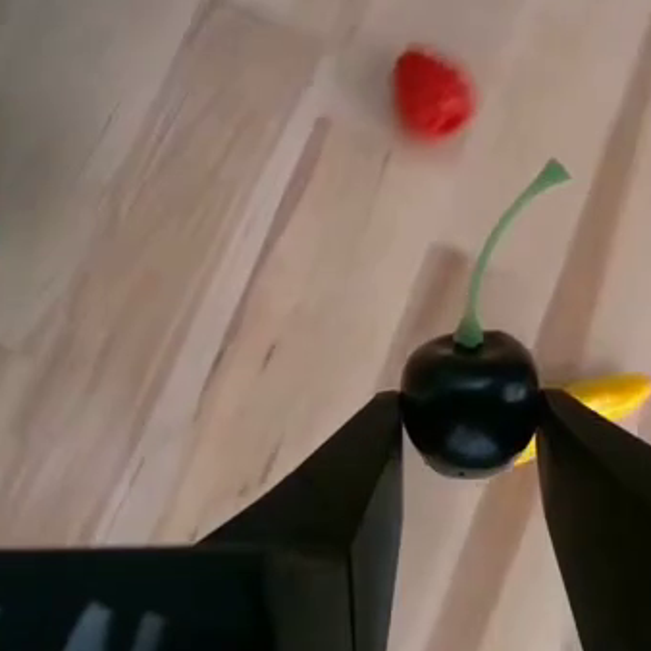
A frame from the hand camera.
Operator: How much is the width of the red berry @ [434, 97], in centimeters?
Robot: About 2.2 cm.
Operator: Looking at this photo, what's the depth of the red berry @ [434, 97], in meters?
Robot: Roughly 0.178 m from the viewpoint.
